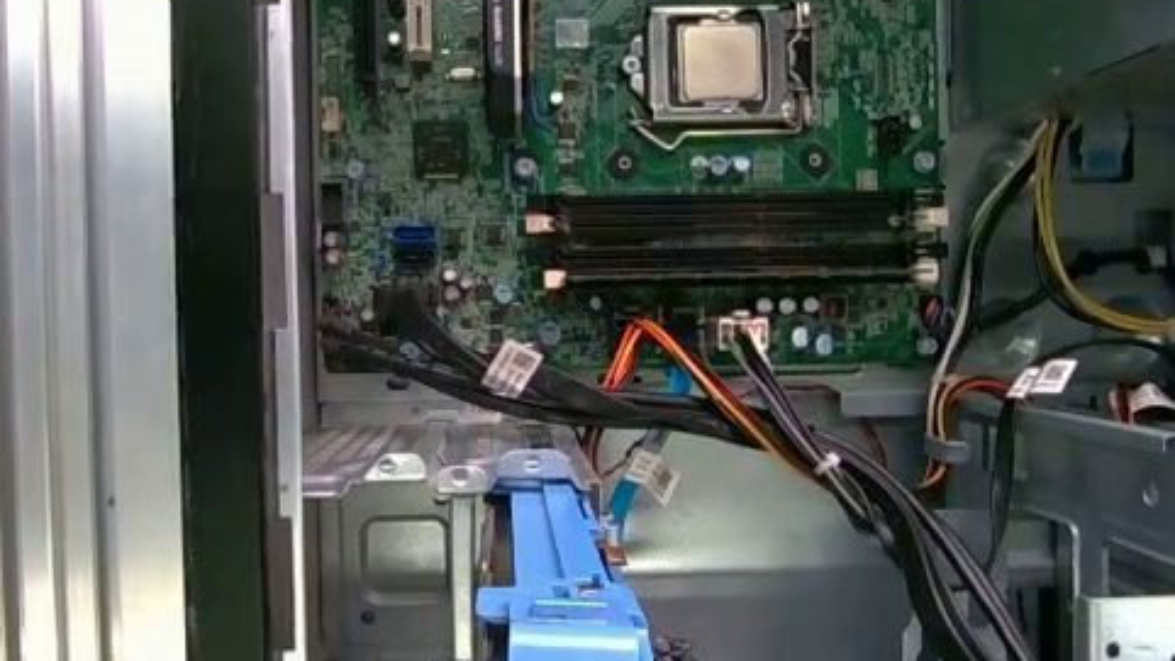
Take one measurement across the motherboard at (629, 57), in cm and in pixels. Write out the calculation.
Physical size ≈ 24.3 cm
Opposite edges: (317, 61), (934, 55)
Size in pixels = √((934 - 317)² + (61 - 55)²) = 617 px
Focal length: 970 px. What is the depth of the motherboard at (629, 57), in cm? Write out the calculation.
Distance = focal length × physical size / size in pixels = 970 × 24.3 / 617 = 38.2 cm
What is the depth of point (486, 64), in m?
0.31
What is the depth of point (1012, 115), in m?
0.36
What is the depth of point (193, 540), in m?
0.22
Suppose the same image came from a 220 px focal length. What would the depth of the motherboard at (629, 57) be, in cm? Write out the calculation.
Distance = focal length × physical size / size in pixels = 220 × 24.3 / 617 = 8.7 cm
